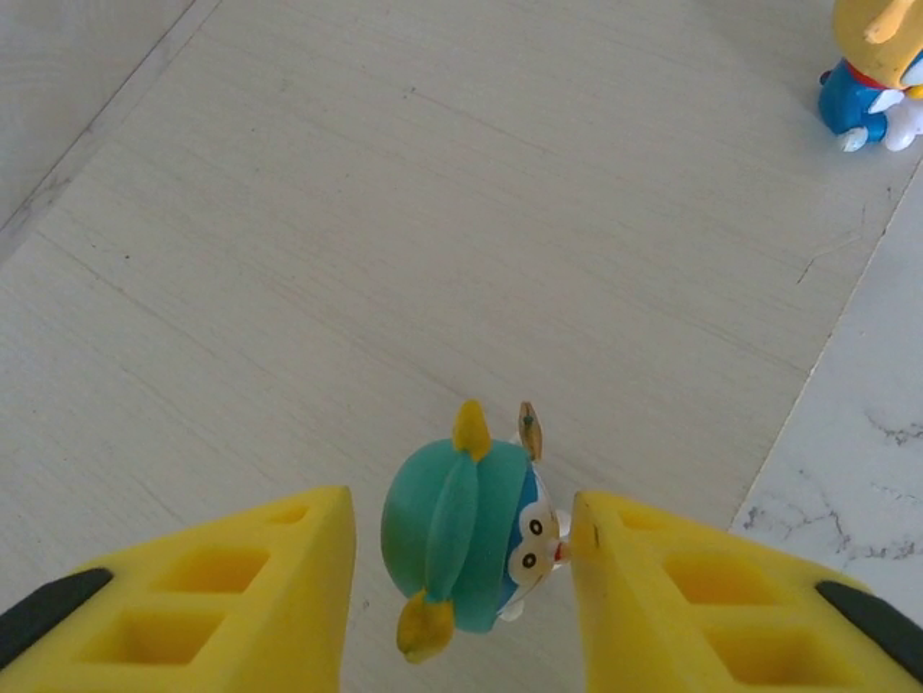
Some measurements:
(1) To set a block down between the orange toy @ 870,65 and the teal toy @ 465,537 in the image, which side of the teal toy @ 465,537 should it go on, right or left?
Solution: right
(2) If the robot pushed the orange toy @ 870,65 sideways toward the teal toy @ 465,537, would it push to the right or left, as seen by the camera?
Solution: left
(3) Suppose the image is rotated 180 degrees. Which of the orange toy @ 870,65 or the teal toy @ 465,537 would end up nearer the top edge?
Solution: the teal toy
